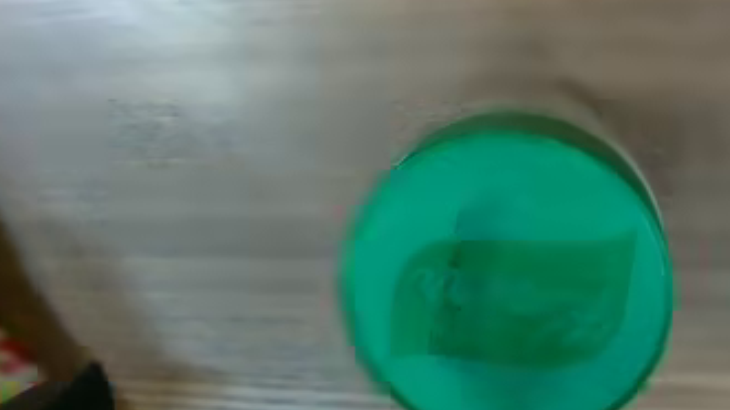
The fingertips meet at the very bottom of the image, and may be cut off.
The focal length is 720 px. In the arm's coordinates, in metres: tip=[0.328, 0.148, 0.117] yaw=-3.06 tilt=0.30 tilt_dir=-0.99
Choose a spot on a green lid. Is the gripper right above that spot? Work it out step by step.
Green lid: pixel (508, 265)
Going straight down, the gripper lands at: (486, 290)
Offset right in the image ≈ 0.004 m
Offset up in the image ≈ 0.005 m
Image right, in the arm's axes = (cos(yaw), sin(yaw)) = (cos(-3.06), sin(-3.06)) = (-0.997, -0.082)
Image up, in the arm's axes = (-sin(yaw), cos(yaw)) = (0.082, -0.997)
Move = offset right × image right + offset up × image up = 0.004 × (-0.997, -0.082) + 0.005 × (0.082, -0.997) = (-0.004, -0.005) m
Goal = tip + move = (0.328, 0.148) + (-0.004, -0.005) = (0.324, 0.143) m
Length of the move = √((-0.004)² + (-0.005)²) = 0.006 m
Lined up (within 0.02 m)? 0.006 < 0.02, so yes
